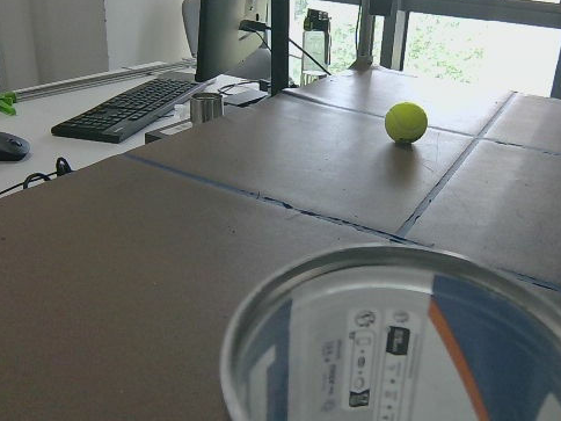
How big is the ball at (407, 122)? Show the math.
True span ~ 6.5 cm
Edges: (385, 122), (427, 122)
Apparent span = 427 - 385 = 42 px
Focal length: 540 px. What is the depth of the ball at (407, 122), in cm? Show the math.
Depth = focal length * true span / apparent span = 540 * 6.5 / 42 = 83.6 cm
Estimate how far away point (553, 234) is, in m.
0.61
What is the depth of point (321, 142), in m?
0.84
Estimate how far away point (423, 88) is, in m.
1.21
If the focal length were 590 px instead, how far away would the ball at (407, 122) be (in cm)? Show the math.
Depth = focal length * true span / apparent span = 590 * 6.5 / 42 = 91.3 cm
